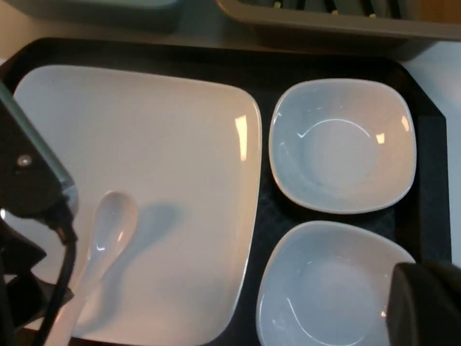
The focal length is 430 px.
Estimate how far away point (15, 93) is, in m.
0.403
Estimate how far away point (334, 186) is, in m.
0.394
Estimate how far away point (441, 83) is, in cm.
42.9
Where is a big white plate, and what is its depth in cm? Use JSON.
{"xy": [153, 136], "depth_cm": 40.9}
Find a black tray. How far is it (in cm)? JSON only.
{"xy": [411, 222], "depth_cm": 37.0}
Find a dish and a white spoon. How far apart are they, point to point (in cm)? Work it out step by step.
Dish: at (343, 148), depth ≈ 40.6 cm
White spoon: at (115, 226), depth ≈ 38.5 cm
Gap in the image plane ≈ 21.7 cm
Depth gap = 40.6 - 38.5 = 2.1 cm
Straight-line distance = √(gap in the image plane² + depth gap²) = √(21.7² + 2.1²) = 21.8 cm
